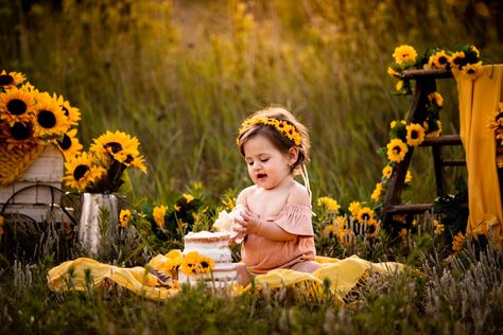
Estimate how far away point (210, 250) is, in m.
6.563
